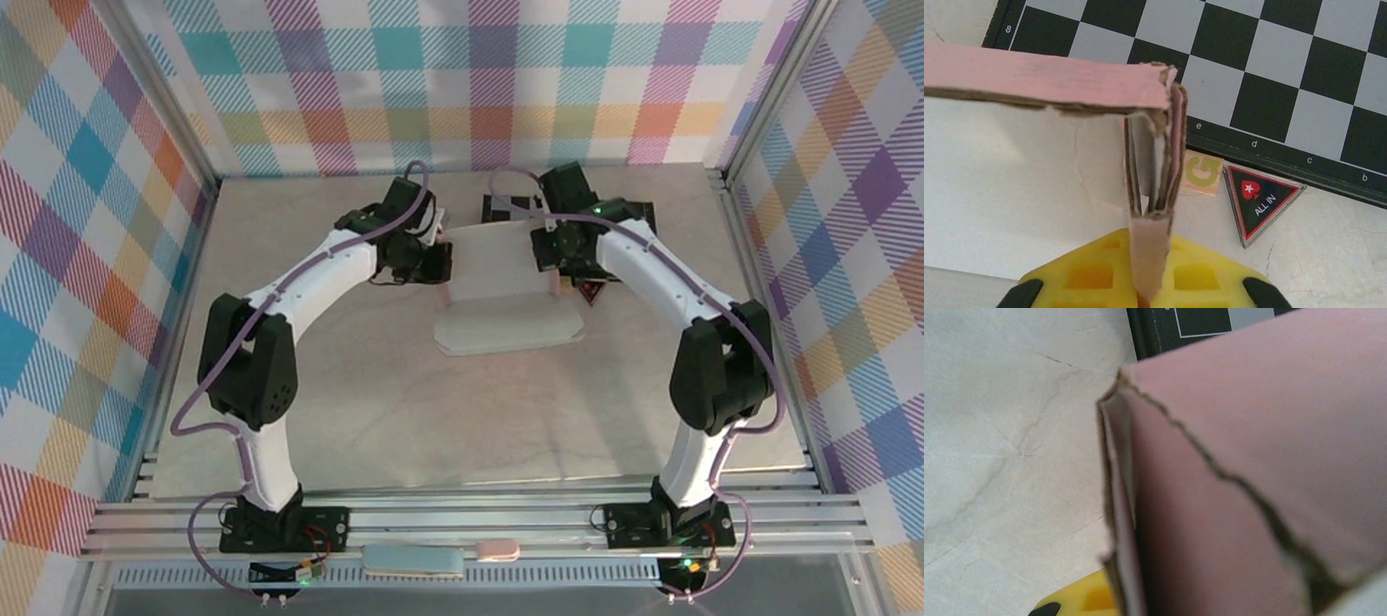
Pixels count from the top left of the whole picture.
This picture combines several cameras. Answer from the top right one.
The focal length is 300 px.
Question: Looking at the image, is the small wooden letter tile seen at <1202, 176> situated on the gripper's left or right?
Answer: Looks like right.

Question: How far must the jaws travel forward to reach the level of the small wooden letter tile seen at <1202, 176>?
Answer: It's 123 millimeters.

